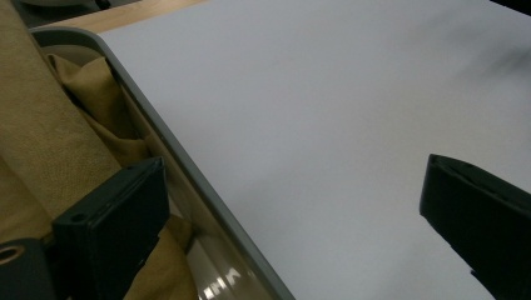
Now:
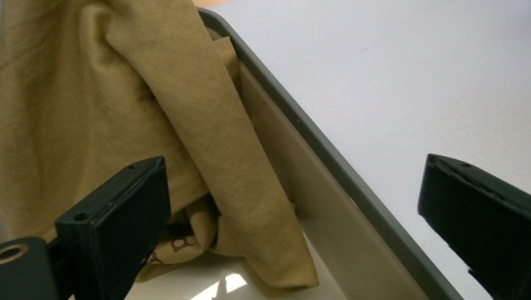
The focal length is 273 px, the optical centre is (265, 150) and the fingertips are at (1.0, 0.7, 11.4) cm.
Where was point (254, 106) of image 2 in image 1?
[140, 127]
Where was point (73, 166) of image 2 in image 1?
out of view
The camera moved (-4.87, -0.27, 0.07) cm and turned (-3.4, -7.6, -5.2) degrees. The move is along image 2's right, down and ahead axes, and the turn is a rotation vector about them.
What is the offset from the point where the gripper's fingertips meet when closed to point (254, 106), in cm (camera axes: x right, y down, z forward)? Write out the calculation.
Match in image 1: (140, 127)
Lens distortion: small
Without the rotation = (140, 127) rotated by (3.4, 7.6, 5.2) degrees = (184, 103)
Parallax in x = 184 - 254 = -70 px
Pixels from centre = 184 - 265 = -81 px
Depth = (focal length · move right - pixels from centre · move ahead) / parallax = (273 · (-4.87) - (-81) · 0.07) / (-70) = (-1329.51 - (-5.67)) / (-70) = -1323.84 / (-70) = 18.9 cm
Right of the camera = (x - centre x) · depth / focal length = (254 - 265) · 18.9 / 273 = -0.8 cm
Down from the camera = (y - centre y) · depth / focal length = (106 - 150) · 18.9 / 273 = -3.0 cm
Offset = (right, down, depth) - fingertips = (-0.8, -3.0, 18.9) - (1.0, 0.7, 11.4) = (-1.8, -3.7, 7.5) cm
Between the fingers? no
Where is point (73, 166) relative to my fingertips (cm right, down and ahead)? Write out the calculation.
Match in image 1: out of view, so can't triangulate
Estimated depth ≈ 13.8 cm
Right of the camera = (x - centre x) · depth / focal length = (73 - 265) · 13.8 / 273 = -9.7 cm
Down from the camera = (y - centre y) · depth / focal length = (166 - 150) · 13.8 / 273 = 0.8 cm
Offset = (right, down, depth) - fingertips = (-9.7, 0.8, 13.8) - (1.0, 0.7, 11.4) = (-10.7, 0.1, 2.4) cm
Between the fingers? no
